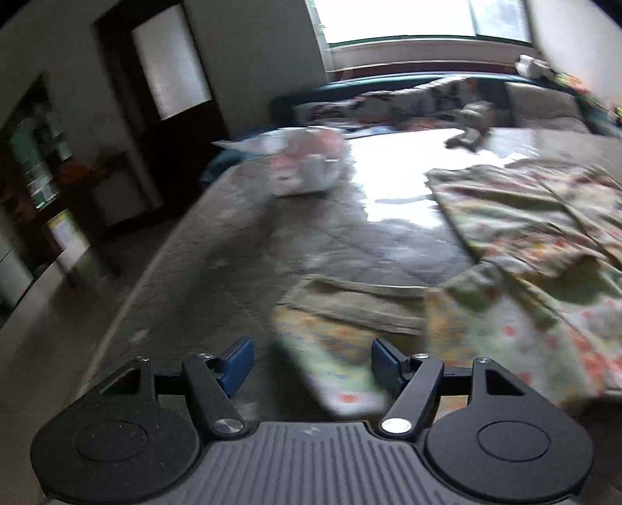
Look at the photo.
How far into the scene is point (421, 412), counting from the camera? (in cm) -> It's roughly 6.6 centimeters from the lens.
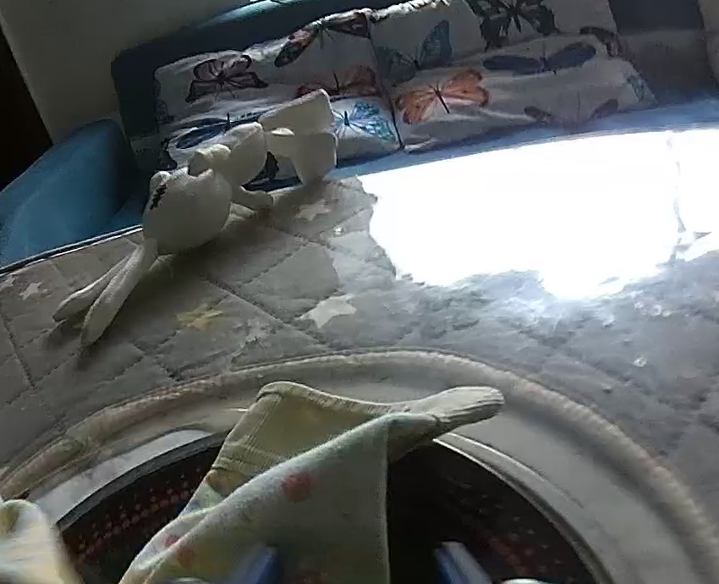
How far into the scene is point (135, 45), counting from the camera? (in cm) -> It's roughly 171.1 centimeters from the lens.
